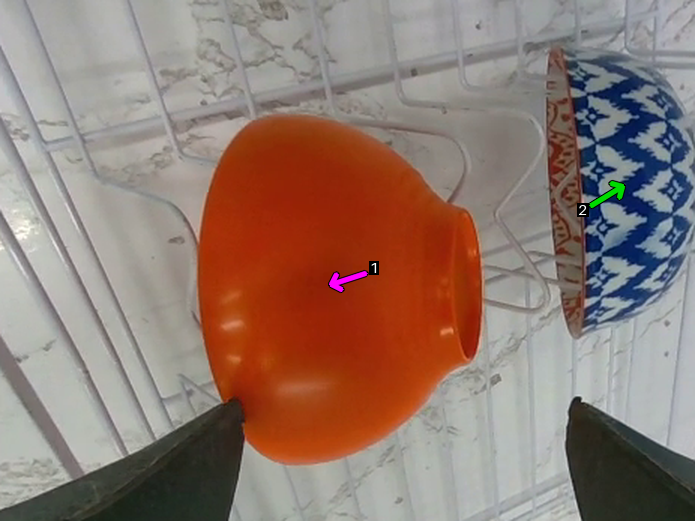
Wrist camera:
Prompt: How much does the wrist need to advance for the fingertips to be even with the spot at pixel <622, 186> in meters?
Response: 0.077

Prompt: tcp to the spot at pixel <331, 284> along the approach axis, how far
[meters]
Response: 0.028

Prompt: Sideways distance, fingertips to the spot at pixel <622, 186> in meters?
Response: right by 0.070

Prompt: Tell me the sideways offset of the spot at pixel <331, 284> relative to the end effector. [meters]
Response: left by 0.018

